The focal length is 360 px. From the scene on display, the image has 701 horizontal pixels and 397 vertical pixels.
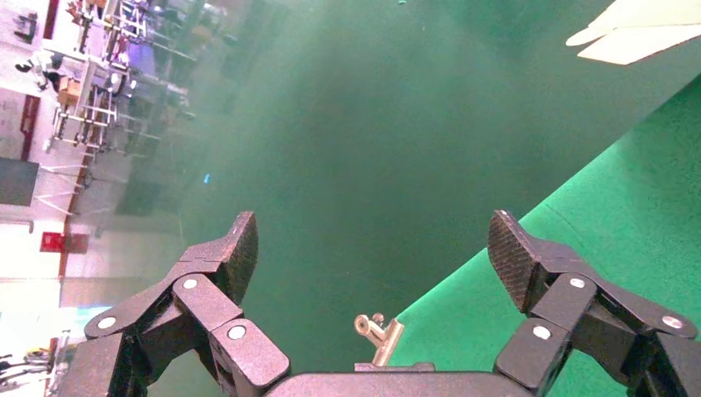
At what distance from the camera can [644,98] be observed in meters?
0.333

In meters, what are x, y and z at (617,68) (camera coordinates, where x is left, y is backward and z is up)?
(-0.263, -0.353, 0.134)

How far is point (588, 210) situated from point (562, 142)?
0.324 ft

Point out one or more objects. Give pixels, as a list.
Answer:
- clip (379, 335)

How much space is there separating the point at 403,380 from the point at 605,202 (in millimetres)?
321

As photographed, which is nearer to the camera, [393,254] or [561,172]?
[561,172]

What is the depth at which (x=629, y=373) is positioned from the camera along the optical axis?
9.6 centimetres

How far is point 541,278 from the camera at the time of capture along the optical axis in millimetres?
114

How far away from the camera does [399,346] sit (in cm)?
45.1

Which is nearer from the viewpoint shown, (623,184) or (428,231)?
(623,184)

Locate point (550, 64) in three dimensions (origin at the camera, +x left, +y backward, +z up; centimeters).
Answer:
(-22.5, -40.4, 15.6)

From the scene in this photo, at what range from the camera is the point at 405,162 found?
0.546 m

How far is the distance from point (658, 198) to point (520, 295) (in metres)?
0.248

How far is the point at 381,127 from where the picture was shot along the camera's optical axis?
0.590 m

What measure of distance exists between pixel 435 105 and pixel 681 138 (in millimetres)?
289

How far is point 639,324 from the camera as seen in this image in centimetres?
9.2

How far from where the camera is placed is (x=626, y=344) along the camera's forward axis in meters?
0.095
